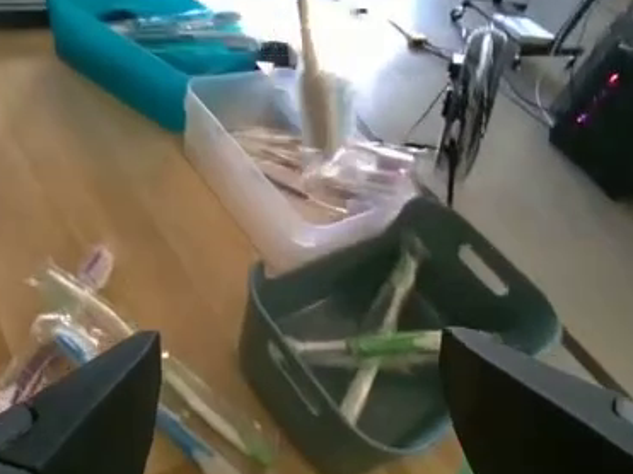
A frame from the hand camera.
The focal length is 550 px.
<question>how far forward along the gripper's pointing direction is the grey bin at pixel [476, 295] relative to the finger tips</question>
<answer>Along where the gripper points, the separation between its tips and the grey bin is 29.0 centimeters.</answer>
<question>What's the lateral misalignment of the grey bin relative to the jaws?</question>
<answer>Compared with the fingertips, the grey bin sits off to the side by 15.6 centimeters right.</answer>
